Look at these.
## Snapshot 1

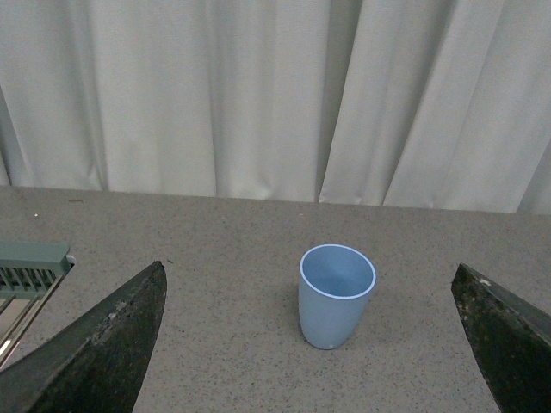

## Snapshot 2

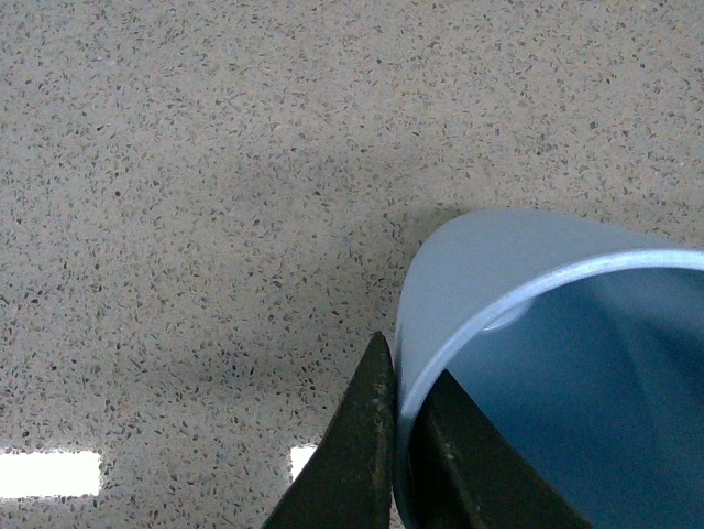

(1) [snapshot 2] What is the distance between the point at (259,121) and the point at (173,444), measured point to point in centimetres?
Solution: 14.4cm
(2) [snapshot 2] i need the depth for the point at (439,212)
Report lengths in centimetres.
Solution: 19.0cm
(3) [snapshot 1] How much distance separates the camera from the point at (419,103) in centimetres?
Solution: 54.8cm
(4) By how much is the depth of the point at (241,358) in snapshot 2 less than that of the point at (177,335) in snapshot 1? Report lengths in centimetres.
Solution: 21.6cm
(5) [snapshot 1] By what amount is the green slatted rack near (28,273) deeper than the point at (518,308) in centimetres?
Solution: 39.0cm
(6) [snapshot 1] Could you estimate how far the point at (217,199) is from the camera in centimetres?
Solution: 64.7cm
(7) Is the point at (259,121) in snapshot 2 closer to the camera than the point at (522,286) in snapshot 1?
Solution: Yes
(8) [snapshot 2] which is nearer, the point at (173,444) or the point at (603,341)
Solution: The point at (603,341)
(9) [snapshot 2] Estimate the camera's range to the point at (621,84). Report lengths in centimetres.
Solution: 19.8cm
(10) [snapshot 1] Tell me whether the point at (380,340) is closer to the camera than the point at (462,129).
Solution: Yes
